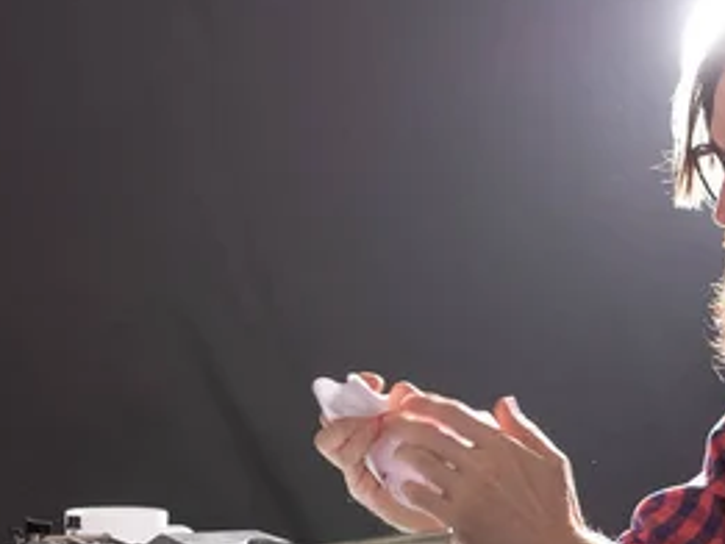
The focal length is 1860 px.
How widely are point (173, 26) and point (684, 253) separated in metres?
0.96

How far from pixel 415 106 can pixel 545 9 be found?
29 cm

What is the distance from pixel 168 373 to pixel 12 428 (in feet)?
0.85

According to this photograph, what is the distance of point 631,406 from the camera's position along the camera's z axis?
10.5 feet

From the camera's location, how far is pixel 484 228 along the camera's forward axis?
3.14 meters

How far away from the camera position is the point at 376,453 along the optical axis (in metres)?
1.36

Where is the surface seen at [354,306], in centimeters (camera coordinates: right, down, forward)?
(-1, 6, 309)

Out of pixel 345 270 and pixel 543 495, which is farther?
pixel 345 270

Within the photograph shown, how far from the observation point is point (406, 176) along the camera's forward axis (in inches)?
123

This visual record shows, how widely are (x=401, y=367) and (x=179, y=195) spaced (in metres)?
0.46

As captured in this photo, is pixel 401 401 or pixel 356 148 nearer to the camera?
pixel 401 401

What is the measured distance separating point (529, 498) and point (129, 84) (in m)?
1.84

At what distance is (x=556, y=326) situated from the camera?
3.17m

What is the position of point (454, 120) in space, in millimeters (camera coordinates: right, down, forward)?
(155, -255, 3147)

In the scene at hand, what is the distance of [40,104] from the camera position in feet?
9.85

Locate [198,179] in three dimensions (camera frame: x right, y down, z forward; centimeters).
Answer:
(-26, -15, 304)

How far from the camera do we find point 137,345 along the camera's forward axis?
9.92 ft

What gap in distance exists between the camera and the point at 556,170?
318cm

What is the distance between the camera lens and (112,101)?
3024mm

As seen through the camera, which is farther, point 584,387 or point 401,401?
point 584,387

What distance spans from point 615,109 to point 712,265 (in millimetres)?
321
